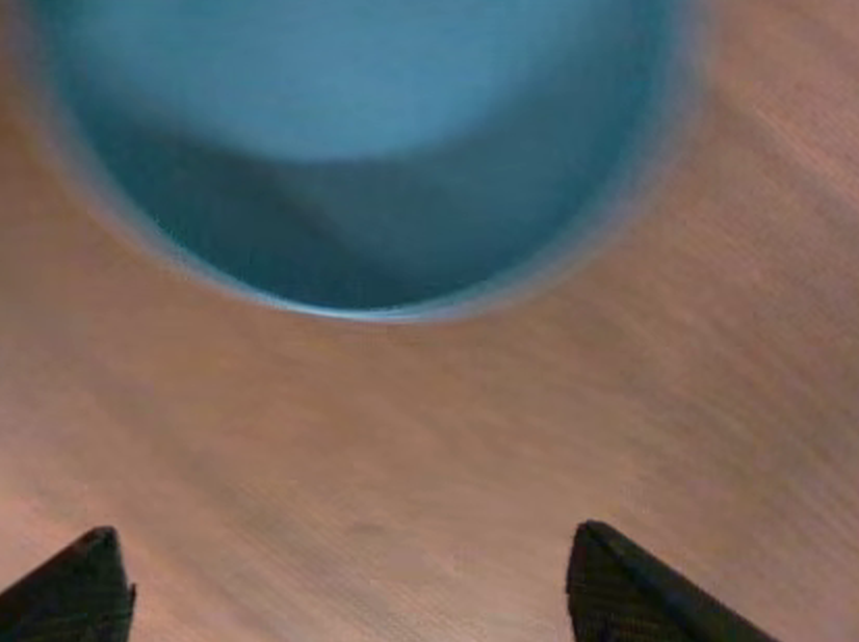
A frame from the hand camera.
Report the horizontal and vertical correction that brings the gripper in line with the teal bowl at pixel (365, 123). right by 0.004 metres and up by 0.029 metres
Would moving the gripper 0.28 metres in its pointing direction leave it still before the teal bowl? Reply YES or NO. NO
